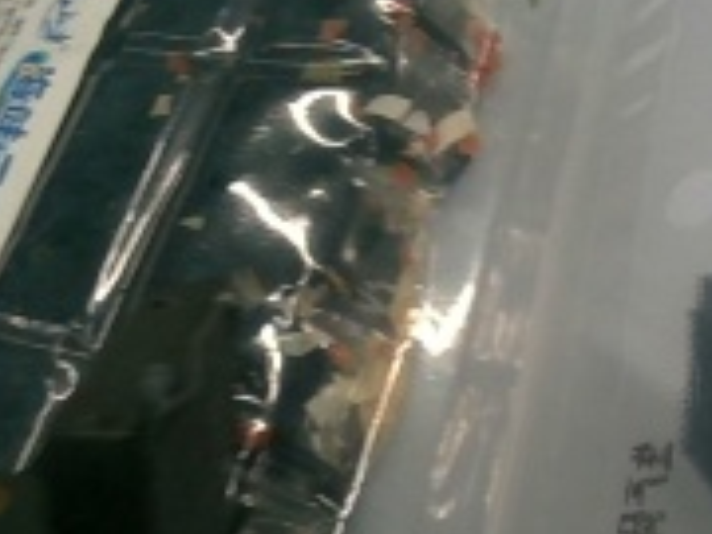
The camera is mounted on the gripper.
**Question:** Estimate the distance between the camera and point (488, 152). No need to be exact. Reply in plain English.
**Answer:** It's roughly 15 cm from the lens.

**Question:** Estimate depth: point (381, 176). No need to be exact. Reply in plain English.
**Answer:** Estimated at 13 cm.

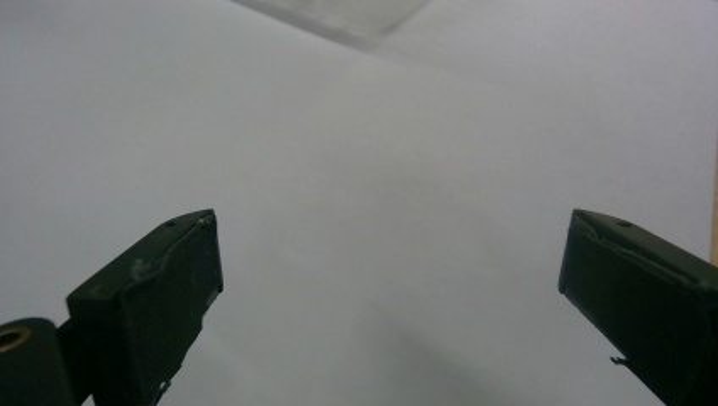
**Question:** Estimate the distance between the camera and point (473, 137). No need to be exact. Reply in plain English.
**Answer:** It's roughly 21 cm from the lens.

**Question:** Estimate depth: point (444, 166). No need to be exact. Reply in plain English.
**Answer:** Estimated at 20 cm.

